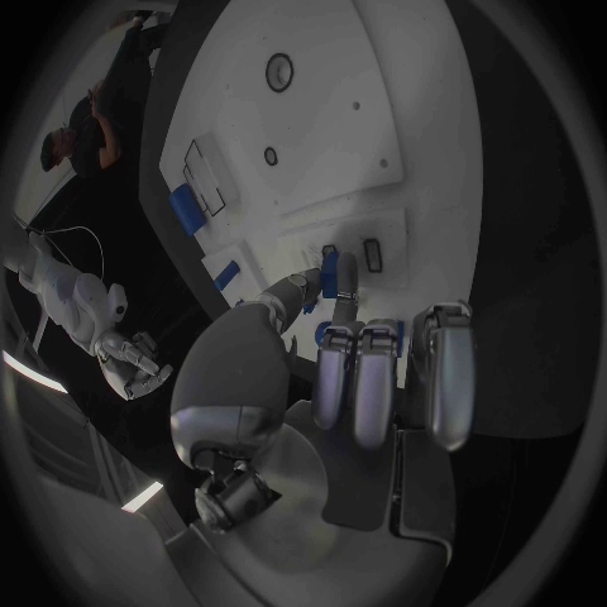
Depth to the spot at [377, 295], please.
Approximately 155 mm.
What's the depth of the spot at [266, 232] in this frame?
Somewhere near 181 mm.
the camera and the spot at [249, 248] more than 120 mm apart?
yes
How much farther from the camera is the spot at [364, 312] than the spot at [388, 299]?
My estimate is 28 mm.
